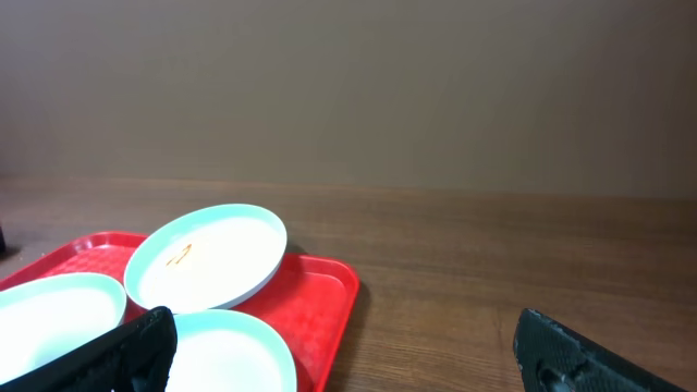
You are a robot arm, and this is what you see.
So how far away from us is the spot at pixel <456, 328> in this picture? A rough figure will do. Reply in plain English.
33 cm.
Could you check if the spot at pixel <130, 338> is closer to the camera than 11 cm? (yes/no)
Yes
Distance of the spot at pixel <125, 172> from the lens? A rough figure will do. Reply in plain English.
I'd say 74 cm.
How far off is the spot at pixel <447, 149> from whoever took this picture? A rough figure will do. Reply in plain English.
I'd estimate 58 cm.
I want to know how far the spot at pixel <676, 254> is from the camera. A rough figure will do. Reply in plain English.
42 cm or so.
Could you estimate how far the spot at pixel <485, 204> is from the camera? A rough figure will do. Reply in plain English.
55 cm or so.
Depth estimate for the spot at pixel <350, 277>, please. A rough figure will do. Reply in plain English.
Somewhere near 38 cm.
